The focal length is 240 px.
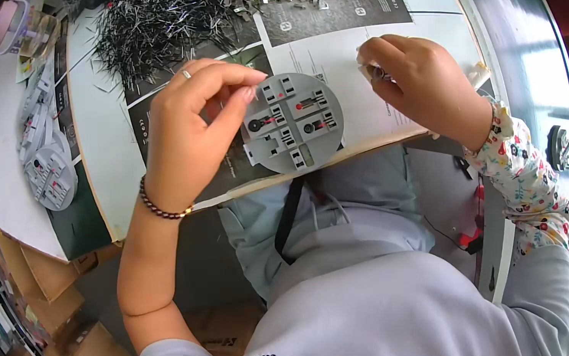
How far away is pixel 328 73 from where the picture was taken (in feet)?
0.771

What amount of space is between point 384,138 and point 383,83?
0.253 feet

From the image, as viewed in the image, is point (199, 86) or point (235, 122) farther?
point (235, 122)

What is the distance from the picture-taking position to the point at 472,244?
560 mm

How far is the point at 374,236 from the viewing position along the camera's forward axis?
13.13 inches

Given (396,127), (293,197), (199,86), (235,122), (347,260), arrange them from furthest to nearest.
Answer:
(293,197)
(347,260)
(396,127)
(235,122)
(199,86)

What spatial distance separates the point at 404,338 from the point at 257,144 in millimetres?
223

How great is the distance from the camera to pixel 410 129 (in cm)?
24.5

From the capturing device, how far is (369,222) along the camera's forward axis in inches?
13.98

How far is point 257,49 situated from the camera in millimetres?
229

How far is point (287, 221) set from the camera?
408mm

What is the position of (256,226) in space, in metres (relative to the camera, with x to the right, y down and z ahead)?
(-0.050, 0.087, 0.412)

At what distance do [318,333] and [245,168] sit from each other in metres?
0.181

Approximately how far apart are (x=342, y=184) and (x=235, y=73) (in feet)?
0.990

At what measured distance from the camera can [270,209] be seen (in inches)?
15.86

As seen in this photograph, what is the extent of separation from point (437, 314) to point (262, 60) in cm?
29.6

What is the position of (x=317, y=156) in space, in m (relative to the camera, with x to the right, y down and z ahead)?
(0.034, -0.022, 0.239)

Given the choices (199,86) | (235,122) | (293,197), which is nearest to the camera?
(199,86)

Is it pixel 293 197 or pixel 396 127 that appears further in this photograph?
pixel 293 197

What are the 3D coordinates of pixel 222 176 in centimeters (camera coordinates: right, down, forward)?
(-6.9, -0.2, 25.6)

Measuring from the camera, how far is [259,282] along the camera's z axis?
41.6 centimetres

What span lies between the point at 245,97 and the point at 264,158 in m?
0.075
